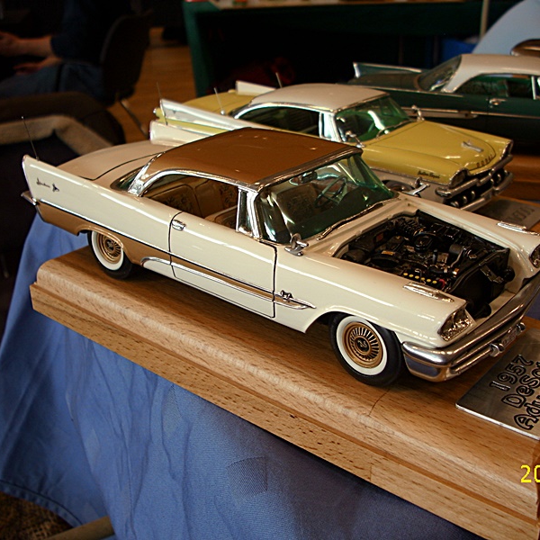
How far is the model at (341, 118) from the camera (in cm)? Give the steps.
Endpoints: (158, 102), (508, 185)
Actual span: about 19.6 cm
Apparent span = sqrt((508 - 158)^2 + (185 - 102)^2) = 360 px
Focal length: about 770 px
Depth = focal length * actual span / apparent span = 770 * 19.6 / 360 = 41.9 cm
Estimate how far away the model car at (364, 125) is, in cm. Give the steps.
Endpoints: (161, 100), (500, 192)
Actual span: about 19.2 cm
Apparent span = sqrt((500 - 161)^2 + (192 - 100)^2) = 351 px
Depth = focal length * actual span / apparent span = 770 * 19.2 / 351 = 42.1 cm
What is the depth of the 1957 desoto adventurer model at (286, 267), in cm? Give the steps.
Endpoints: (22, 159), (489, 356)
Actual span: about 20.3 cm
Apparent span = sqrt((489 - 22)^2 + (356 - 159)^2) = 507 px
Depth = focal length * actual span / apparent span = 770 * 20.3 / 507 = 30.8 cm
